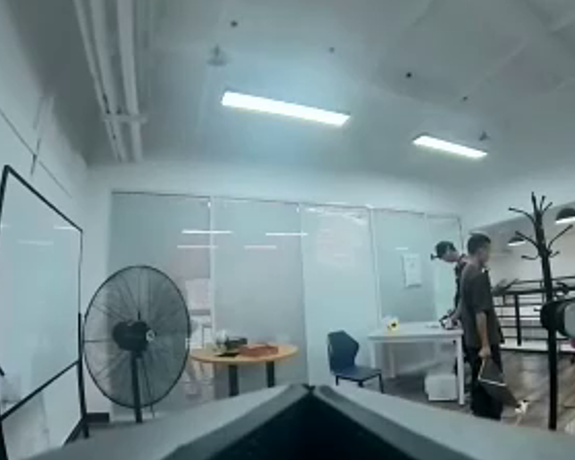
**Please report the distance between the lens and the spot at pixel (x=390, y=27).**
267 centimetres

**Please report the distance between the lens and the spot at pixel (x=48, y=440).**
156 centimetres

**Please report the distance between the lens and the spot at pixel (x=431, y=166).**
490 centimetres

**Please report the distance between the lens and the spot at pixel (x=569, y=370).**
265 centimetres

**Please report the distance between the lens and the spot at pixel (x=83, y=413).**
172 centimetres

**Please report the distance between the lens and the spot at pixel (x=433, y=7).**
240 centimetres

